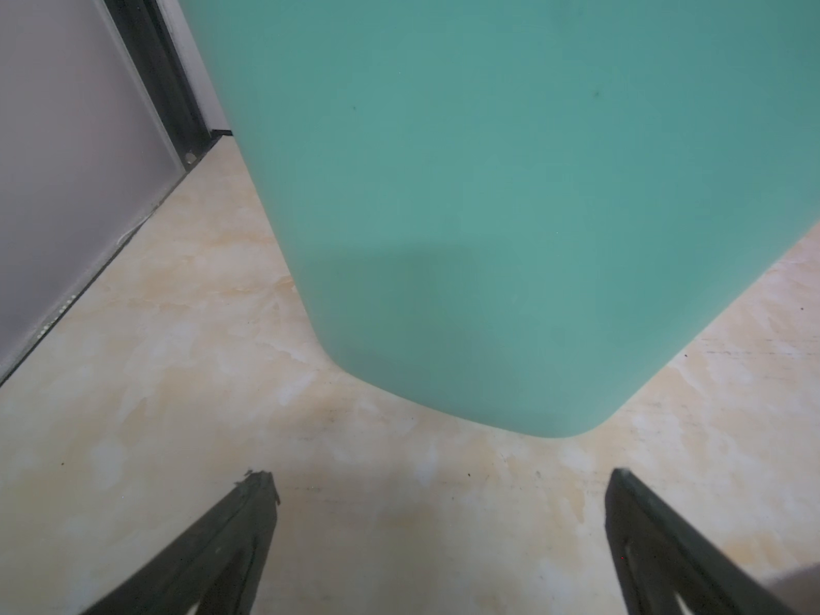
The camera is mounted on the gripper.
Tell me whether the teal bin @ <524, 215> is left or right of the end effector.
A) right
B) left
A)
Quick check: fingertips to the teal bin @ <524, 215>, along the approach axis, how far? Report lengths in mm.
19 mm.
